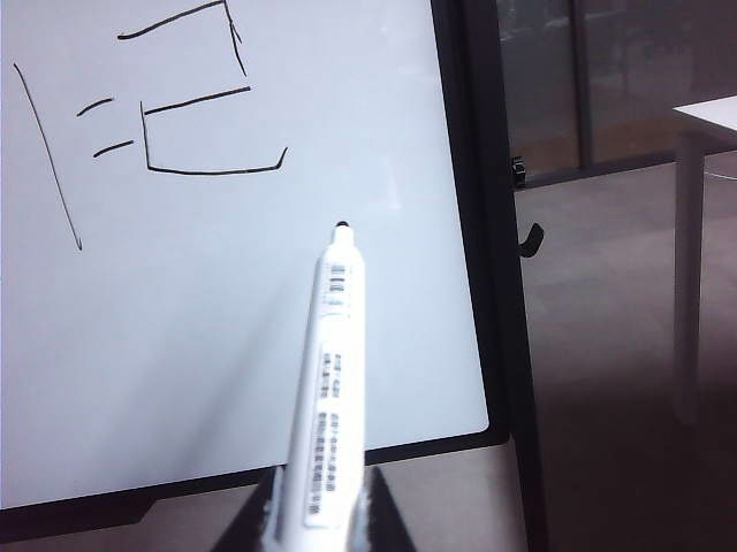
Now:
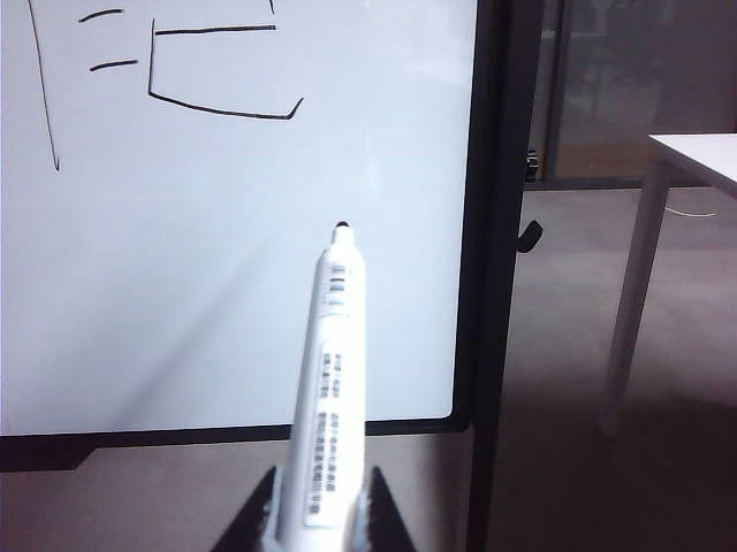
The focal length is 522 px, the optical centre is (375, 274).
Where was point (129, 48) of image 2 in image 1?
[124, 131]
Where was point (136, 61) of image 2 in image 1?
[132, 141]
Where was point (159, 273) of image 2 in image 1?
[185, 329]
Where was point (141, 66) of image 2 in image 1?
[137, 145]
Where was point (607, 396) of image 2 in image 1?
[679, 382]
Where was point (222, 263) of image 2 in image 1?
[241, 312]
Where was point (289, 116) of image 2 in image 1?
[277, 166]
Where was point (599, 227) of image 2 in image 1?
[648, 205]
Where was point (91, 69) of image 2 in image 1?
[95, 155]
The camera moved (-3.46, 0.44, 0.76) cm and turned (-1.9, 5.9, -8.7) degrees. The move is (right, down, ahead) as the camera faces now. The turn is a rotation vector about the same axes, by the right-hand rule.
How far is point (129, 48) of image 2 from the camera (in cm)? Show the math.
Same point in image 1: (124, 131)
Lens distortion: small
Without the rotation = (124, 131) rotated by (1.9, -5.9, 8.7) degrees = (79, 60)
Parallax in x = 79 - 129 = -50 px
Pixels from centre = 79 - 375 = -296 px
Depth = (focal length · move right - pixels from centre · move ahead) / parallax = (522 · (-3.46) - (-296) · 0.76) / (-50) = (-1806.12 - (-224.96)) / (-50) = -1581.16 / (-50) = 31.6 cm
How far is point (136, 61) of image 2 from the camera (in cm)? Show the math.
Same point in image 1: (132, 141)
Lens distortion: small
Without the rotation = (132, 141) rotated by (1.9, -5.9, 8.7) degrees = (87, 73)
Parallax in x = 87 - 136 = -49 px
Pixels from centre = 87 - 375 = -288 px
Depth = (focal length · move right - pixels from centre · move ahead) / parallax = (522 · (-3.46) - (-288) · 0.76) / (-49) = (-1806.12 - (-218.88)) / (-49) = -1587.24 / (-49) = 32.4 cm
